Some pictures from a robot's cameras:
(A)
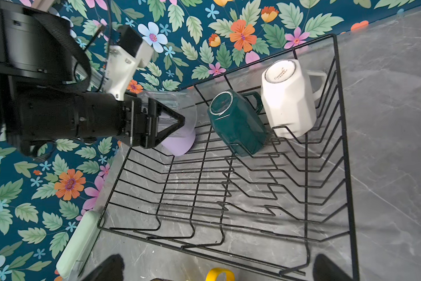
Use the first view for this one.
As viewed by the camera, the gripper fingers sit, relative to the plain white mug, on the left.
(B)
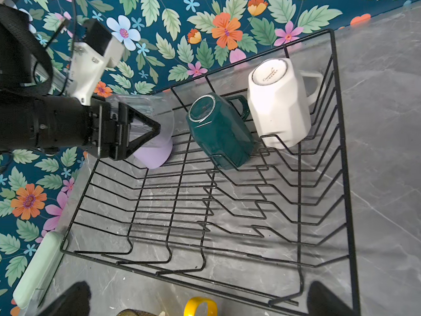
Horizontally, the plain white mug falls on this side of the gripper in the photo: right
